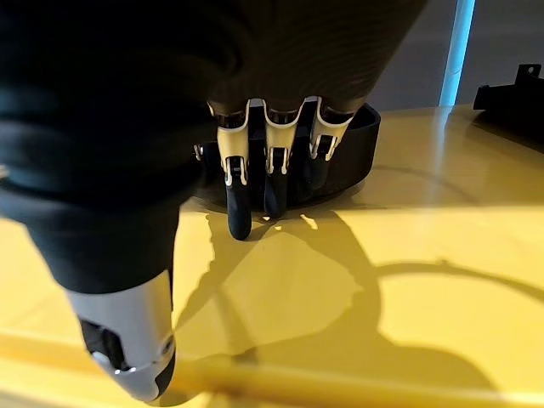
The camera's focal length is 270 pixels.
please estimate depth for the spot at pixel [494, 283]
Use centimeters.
~13.7 cm
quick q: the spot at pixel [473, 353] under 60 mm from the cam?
no
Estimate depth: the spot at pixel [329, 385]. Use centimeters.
~10.6 cm
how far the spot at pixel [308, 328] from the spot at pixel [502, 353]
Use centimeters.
~7.9 cm
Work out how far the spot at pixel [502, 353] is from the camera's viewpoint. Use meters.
~0.109 m
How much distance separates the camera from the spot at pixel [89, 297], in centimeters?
~6.5 cm
